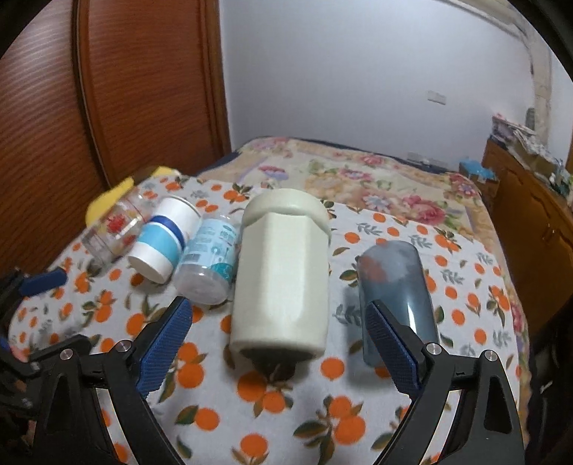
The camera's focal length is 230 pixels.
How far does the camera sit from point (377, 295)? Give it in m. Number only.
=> 0.171
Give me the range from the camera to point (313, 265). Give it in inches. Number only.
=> 6.6
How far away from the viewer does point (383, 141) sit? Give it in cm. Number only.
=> 184.4
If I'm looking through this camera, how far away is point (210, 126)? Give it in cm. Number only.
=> 116.0
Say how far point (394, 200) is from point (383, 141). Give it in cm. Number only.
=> 128.1
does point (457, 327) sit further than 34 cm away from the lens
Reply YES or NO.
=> NO
